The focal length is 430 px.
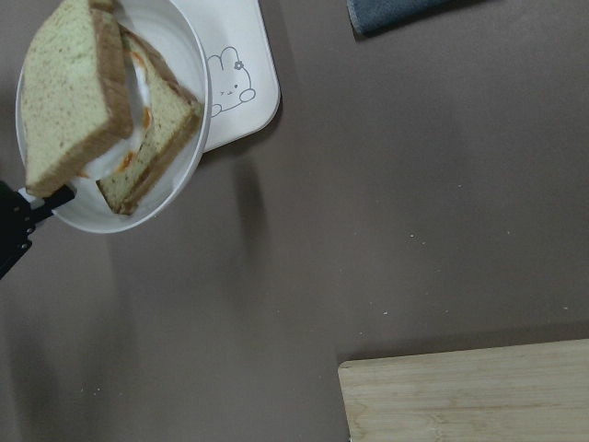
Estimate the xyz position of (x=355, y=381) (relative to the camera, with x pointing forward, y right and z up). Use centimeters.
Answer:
(35.3, 5.0, -13.4)

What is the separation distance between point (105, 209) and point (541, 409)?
1.179 feet

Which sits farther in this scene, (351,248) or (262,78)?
(262,78)

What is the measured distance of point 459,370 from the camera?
319 mm

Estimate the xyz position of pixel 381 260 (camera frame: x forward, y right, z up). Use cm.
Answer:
(36.4, 7.3, -3.5)

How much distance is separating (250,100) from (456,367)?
0.299 metres

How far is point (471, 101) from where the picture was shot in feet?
1.104

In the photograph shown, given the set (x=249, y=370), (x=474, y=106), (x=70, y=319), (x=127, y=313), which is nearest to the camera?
(x=474, y=106)

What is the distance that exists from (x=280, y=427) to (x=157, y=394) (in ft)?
0.487

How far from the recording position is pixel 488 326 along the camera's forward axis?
1.073ft

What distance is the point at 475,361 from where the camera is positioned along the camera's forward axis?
12.42 inches

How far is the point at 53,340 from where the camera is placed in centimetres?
53.5

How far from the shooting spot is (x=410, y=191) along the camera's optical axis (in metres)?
0.355

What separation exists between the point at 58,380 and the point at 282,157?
40.4 cm

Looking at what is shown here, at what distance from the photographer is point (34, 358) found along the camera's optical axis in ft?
1.803

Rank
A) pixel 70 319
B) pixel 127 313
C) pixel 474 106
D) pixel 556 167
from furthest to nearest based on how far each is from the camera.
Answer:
pixel 70 319, pixel 127 313, pixel 474 106, pixel 556 167

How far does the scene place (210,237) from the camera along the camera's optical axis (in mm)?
439

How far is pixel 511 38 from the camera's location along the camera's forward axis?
326 mm

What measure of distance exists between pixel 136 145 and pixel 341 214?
0.587 ft

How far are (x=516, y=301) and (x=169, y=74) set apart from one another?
31.1 cm

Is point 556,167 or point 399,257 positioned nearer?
point 556,167

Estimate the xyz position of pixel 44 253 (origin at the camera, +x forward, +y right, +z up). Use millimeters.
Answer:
(547, -323, -44)

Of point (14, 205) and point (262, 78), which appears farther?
point (262, 78)
